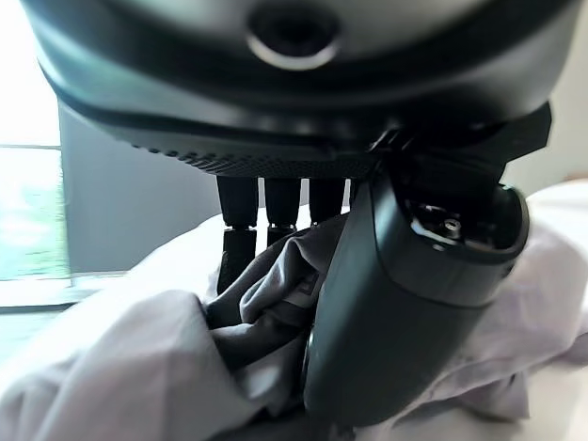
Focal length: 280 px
**What's the depth of the surface at column 401, row 276 in this frame, in centimetres? Return JSON.**
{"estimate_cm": 6.6}

**Range to the surface at column 508, row 20, in centimetres? Return JSON.**
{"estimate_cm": 4.1}

**Depth reading at the surface at column 129, row 385, in centimetres? Return JSON.**
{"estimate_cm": 11.4}

**Need depth of the surface at column 153, row 326 from the camera. In centimetres, please. Return JSON.**
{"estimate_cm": 13.0}

**Report the depth value at the surface at column 449, row 342. In centimetres, please. Return JSON.**
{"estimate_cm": 7.3}

**How far is the surface at column 388, row 22 from where the picture was taken, in centimetres? Return JSON.**
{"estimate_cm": 4.4}

